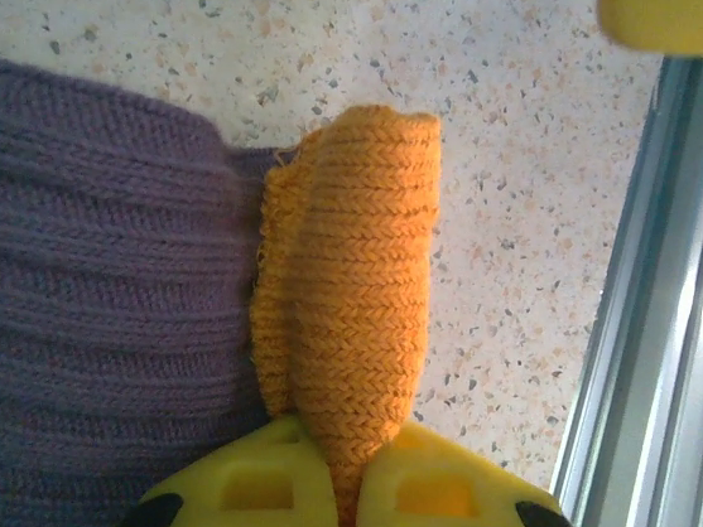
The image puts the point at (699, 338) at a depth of 198 mm.
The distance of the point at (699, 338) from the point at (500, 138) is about 128 mm.
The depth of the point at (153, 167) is 72 mm.
